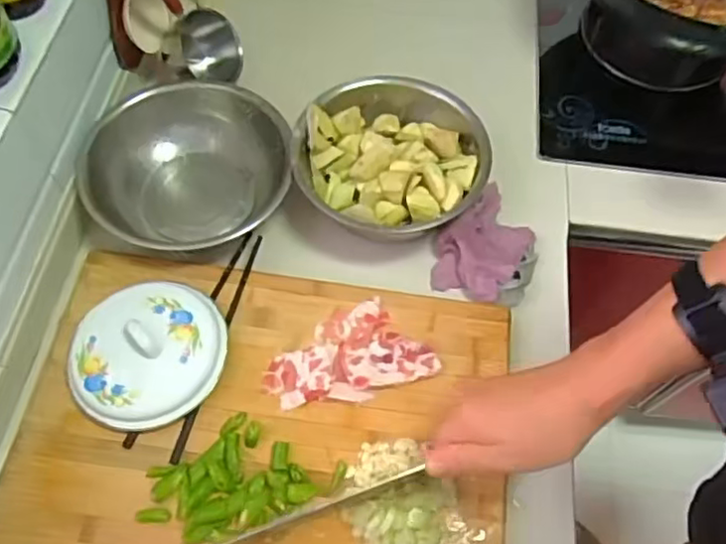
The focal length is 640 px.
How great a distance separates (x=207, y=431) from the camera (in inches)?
23.45

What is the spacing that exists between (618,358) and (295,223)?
0.392m

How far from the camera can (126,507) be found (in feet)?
1.838

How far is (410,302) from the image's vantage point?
26.24 inches

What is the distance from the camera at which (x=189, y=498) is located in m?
0.562

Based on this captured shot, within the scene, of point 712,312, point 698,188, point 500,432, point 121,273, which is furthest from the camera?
point 698,188

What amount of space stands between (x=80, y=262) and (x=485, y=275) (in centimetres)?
44.0

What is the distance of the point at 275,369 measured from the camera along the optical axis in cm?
62.2

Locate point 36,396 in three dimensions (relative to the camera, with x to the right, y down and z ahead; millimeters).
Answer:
(-311, 119, 607)

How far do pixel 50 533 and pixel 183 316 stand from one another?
8.53 inches

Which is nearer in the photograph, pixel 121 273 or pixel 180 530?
pixel 180 530

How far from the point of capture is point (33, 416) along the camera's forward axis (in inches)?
23.51

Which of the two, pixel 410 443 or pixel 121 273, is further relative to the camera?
pixel 121 273

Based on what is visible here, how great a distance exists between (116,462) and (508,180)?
0.525m

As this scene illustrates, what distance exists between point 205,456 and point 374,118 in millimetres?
430

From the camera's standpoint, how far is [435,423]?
606 millimetres

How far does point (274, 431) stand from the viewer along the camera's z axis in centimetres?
59.7

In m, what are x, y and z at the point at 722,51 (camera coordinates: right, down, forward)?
(0.412, -0.253, 0.732)

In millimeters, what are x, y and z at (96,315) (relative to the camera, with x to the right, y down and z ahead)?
(-260, 42, 623)

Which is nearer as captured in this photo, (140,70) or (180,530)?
(180,530)

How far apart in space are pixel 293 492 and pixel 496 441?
201 millimetres

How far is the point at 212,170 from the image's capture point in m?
0.773

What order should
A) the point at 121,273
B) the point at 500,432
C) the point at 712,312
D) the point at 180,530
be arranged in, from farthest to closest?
the point at 121,273 → the point at 180,530 → the point at 500,432 → the point at 712,312
